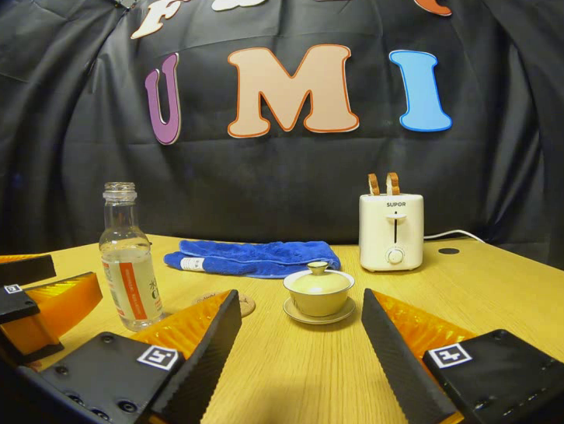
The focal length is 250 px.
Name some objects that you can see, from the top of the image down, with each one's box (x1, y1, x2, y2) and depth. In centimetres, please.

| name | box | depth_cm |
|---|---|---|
| orange letter | [228, 44, 359, 138] | 65.6 |
| blue letter | [389, 50, 452, 132] | 63.4 |
| purple letter | [145, 53, 181, 145] | 69.1 |
| clear glass bottle | [99, 182, 165, 331] | 20.5 |
| white toaster | [359, 194, 424, 271] | 44.6 |
| blue towel | [164, 240, 340, 279] | 50.2 |

